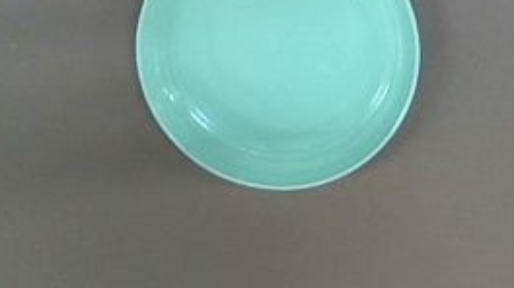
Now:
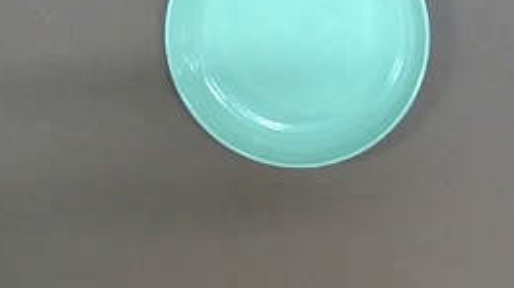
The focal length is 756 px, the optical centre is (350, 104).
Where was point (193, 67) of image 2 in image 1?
[170, 91]
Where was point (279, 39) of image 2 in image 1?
[260, 55]
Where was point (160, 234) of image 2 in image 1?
[151, 260]
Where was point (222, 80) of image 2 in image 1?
[203, 101]
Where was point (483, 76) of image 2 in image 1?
[479, 82]
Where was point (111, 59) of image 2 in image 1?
[84, 85]
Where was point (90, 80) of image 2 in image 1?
[63, 108]
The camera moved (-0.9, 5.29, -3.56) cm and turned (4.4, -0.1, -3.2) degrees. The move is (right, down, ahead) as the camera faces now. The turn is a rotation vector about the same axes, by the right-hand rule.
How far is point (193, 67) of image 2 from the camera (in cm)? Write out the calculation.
Same point in image 1: (170, 91)
Lens distortion: small
With the camera's turn undone = (170, 91) rotated by (-4.4, 0.1, 3.2) degrees = (171, 139)
Shift in y = 139 - 67 = 72 px
Pixels from centre = 139 - 104 = 35 px
Depth = (focal length · move down - pixels from centre · move ahead) / shift = (756 · 5.29 - 35 · (-3.56)) / 72 = (3999.24 - (-124.6)) / 72 = 4123.84 / 72 = 57.3 cm
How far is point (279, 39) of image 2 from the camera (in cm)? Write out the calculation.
Same point in image 1: (260, 55)
Lens distortion: small
With the camera's turn undone = (260, 55) rotated by (-4.4, 0.1, 3.2) degrees = (263, 108)
Shift in y = 108 - 39 = 69 px
Pixels from centre = 108 - 104 = 4 px
Depth = (focal length · move down - pixels from centre · move ahead) / shift = (756 · 5.29 - 4 · (-3.56)) / 69 = (3999.24 - (-14.24)) / 69 = 4013.48 / 69 = 58.2 cm
